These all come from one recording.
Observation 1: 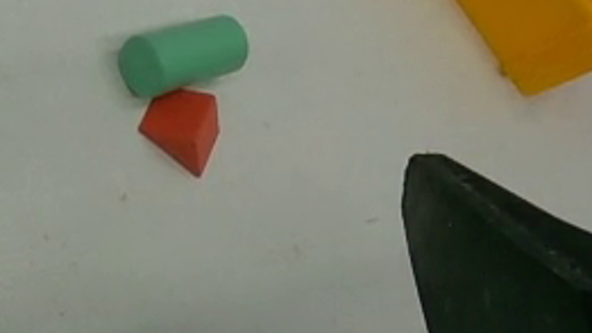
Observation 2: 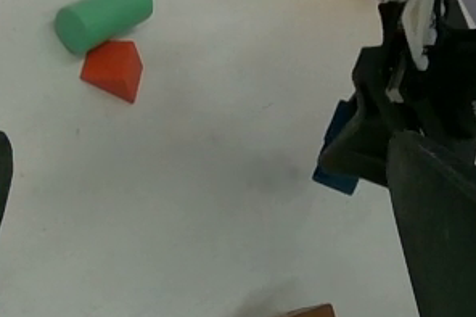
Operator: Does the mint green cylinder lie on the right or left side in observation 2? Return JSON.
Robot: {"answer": "left"}
